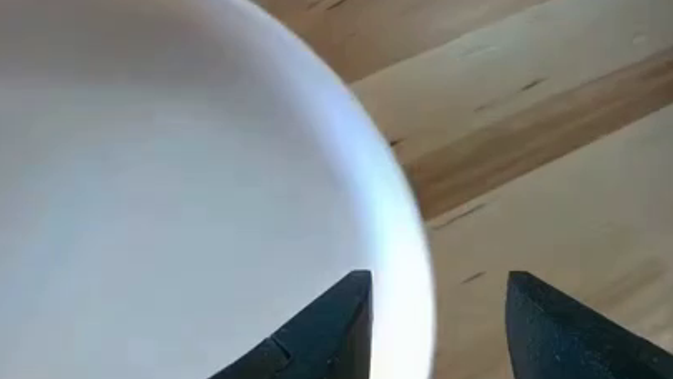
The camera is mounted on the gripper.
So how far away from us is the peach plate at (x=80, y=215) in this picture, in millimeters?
Approximately 137 millimeters.
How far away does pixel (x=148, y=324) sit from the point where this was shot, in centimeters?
Somewhere near 14.6 centimeters.
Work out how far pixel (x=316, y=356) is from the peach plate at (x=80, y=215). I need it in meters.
About 0.091 meters, straight-line.
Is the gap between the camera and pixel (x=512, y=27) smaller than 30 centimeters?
yes
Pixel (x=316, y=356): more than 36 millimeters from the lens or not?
yes
